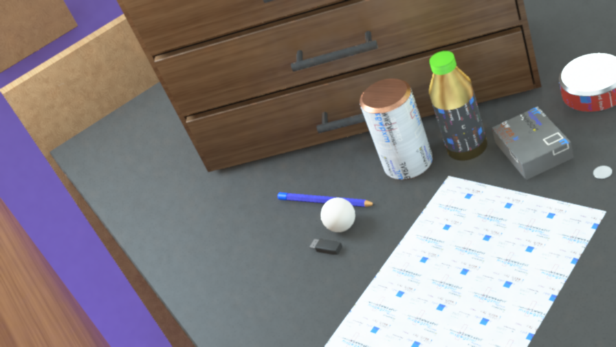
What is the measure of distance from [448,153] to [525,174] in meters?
0.12

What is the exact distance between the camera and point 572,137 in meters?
1.18

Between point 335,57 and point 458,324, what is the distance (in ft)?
1.23

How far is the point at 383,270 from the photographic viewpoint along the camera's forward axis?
1.11 m

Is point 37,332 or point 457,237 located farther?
point 457,237

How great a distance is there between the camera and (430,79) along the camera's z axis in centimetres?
124.8

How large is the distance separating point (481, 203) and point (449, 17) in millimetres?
239

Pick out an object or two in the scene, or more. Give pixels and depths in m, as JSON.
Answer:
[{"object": "ball", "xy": [337, 215], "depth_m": 1.160}, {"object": "box", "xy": [533, 142], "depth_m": 1.153}, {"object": "plug", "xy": [326, 246], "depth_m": 1.162}, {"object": "can", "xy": [397, 129], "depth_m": 1.161}]

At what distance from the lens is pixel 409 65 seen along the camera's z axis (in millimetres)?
1234

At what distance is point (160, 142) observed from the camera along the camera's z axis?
1471 millimetres

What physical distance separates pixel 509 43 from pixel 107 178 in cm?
64.0

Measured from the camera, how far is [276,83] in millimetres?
1255

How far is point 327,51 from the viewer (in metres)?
1.22

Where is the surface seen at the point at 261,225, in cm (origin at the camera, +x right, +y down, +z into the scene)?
(-6.2, 6.9, 124.7)

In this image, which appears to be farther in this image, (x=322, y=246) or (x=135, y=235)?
(x=135, y=235)

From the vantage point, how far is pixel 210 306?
1.17 m

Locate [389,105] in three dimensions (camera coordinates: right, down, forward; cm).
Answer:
(9.9, -8.3, 114.3)

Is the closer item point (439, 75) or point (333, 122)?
point (439, 75)
